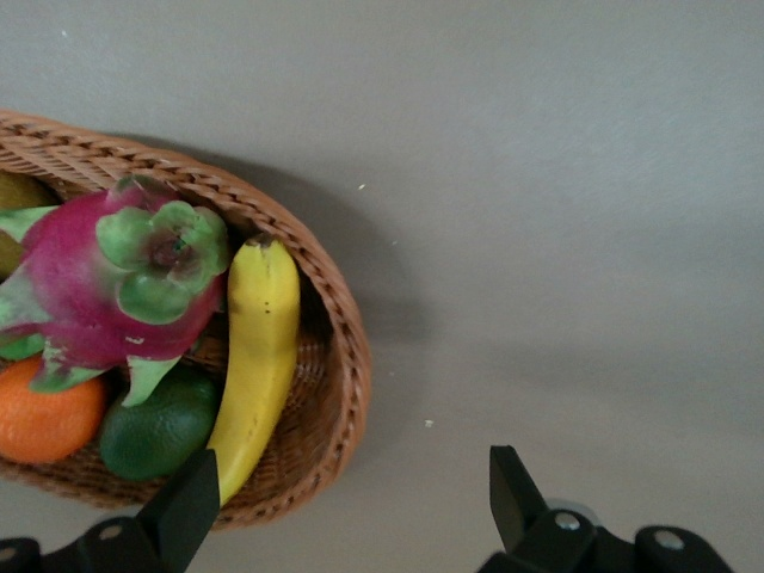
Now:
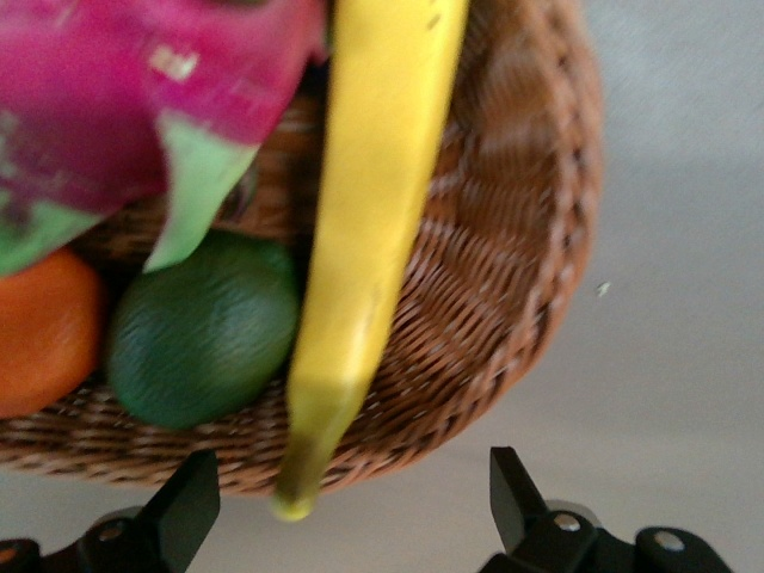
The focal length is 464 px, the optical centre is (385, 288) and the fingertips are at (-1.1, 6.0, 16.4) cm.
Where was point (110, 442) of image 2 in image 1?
[96, 480]
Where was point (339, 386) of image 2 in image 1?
[229, 470]
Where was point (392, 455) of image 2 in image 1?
[256, 514]
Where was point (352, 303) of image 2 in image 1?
[241, 423]
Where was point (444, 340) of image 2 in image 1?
[301, 447]
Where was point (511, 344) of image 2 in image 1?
[323, 463]
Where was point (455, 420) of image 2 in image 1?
[292, 500]
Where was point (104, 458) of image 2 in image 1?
[91, 490]
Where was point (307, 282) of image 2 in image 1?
[219, 406]
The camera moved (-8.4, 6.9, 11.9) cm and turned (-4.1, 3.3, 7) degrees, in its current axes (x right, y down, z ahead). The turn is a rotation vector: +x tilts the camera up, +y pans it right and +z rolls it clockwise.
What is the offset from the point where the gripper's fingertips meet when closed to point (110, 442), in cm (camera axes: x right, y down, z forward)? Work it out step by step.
Same point in image 1: (96, 480)
Lens distortion: too large to triangulate
Depth ~ 19.0 cm
Right of the camera ~ -11.4 cm
Down from the camera ~ 6.4 cm
From the fingertips = (right, down, depth) - fingertips = (-11.4, 6.4, 19.0) - (-1.1, 6.0, 16.4) = (-10.3, 0.4, 2.6) cm
Would the fingertips close on that exact spot? no
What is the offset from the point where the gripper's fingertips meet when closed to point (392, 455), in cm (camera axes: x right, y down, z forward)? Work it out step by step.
Same point in image 1: (256, 514)
Lens distortion: small
With the camera's turn undone = (256, 514) rotated by (4.1, -3.3, -7) degrees = (258, 493)
Disparity in x = 258 - 392 = -134 px
Pixels from centre = 258 - 385 = -127 px
Depth = (focal length * move right - pixels from centre * move ahead) / disparity = (464 * (-8.4) - (-127) * 11.9) / (-134) = (-3897.6 - (-1511.3)) / (-134) = -2386.3 / (-134) = 17.8 cm
Right of the camera = (x - centre x) * depth / focal length = (392 - 385) * 17.8 / 464 = 0.3 cm
Down from the camera = (y - centre y) * depth / focal length = (455 - 288) * 17.8 / 464 = 6.4 cm
From the fingertips = (right, down, depth) - fingertips = (0.3, 6.4, 17.8) - (-1.1, 6.0, 16.4) = (1.4, 0.4, 1.4) cm
Would the fingertips close on that exact spot? maybe
